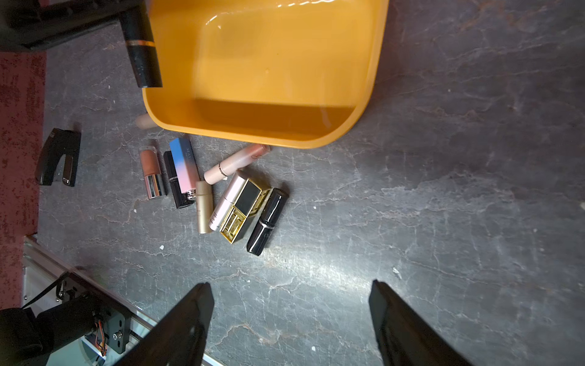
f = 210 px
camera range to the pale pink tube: 23.9 centimeters
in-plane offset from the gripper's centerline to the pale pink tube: Left: 4.3 centimeters; up: 0.8 centimeters
